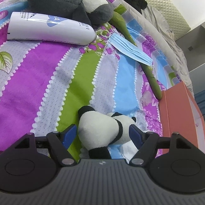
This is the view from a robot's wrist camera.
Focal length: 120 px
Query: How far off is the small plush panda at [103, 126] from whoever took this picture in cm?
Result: 14.3
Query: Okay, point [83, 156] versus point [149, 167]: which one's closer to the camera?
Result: point [149, 167]
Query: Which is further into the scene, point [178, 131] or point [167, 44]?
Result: point [167, 44]
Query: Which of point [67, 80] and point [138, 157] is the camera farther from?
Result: point [67, 80]
